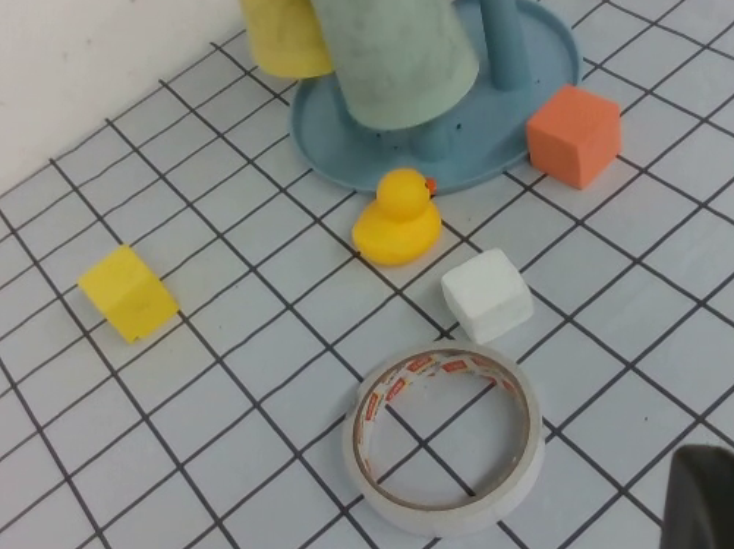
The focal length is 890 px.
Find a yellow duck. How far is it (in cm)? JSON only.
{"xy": [397, 229], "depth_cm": 47.8}
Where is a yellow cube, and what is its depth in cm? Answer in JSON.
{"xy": [123, 289], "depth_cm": 48.5}
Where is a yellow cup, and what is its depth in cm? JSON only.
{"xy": [286, 40], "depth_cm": 50.5}
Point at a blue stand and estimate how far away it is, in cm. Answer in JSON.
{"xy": [528, 50], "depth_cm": 57.8}
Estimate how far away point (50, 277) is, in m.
0.560
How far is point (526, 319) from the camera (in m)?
0.449
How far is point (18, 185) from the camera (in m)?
0.628
